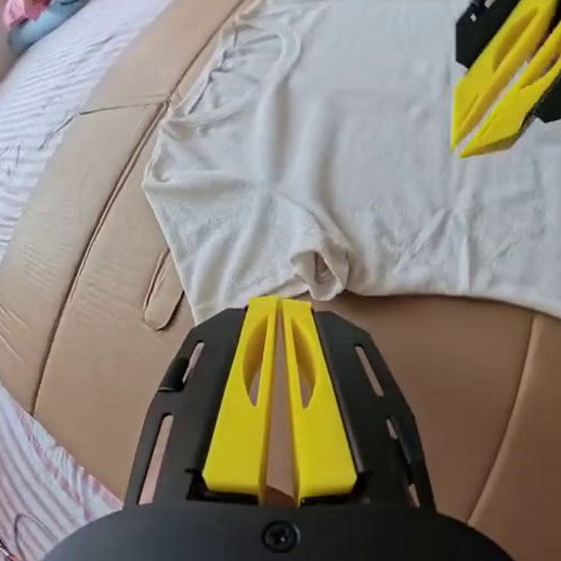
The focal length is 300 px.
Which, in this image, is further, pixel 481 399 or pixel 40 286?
pixel 40 286

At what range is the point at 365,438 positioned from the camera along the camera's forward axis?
0.068 metres

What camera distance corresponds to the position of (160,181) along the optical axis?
40.5 centimetres

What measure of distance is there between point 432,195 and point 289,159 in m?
0.172

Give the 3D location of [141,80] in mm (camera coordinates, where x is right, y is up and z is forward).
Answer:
(-294, 435, 540)

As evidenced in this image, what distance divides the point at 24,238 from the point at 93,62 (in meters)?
0.667

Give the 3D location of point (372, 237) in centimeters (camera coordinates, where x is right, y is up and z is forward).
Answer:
(9.4, 4.5, 30.5)

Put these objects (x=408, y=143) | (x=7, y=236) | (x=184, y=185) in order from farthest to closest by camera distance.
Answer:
1. (x=7, y=236)
2. (x=184, y=185)
3. (x=408, y=143)

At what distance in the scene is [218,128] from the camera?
0.412 metres

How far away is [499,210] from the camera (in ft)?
0.907

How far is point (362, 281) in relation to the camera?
290mm

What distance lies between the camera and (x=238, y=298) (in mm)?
321

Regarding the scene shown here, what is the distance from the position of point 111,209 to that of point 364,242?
38.3 centimetres

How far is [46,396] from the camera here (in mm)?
371

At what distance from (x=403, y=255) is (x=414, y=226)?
0.034m

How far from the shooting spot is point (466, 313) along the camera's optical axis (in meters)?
0.261

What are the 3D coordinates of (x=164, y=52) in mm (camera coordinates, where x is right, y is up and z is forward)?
(-258, 523, 557)

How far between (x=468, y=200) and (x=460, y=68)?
24.0cm

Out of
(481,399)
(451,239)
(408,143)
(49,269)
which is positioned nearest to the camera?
(481,399)

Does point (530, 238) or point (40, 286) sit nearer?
point (530, 238)

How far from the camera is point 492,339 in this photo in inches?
9.73

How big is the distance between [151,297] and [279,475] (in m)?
0.256
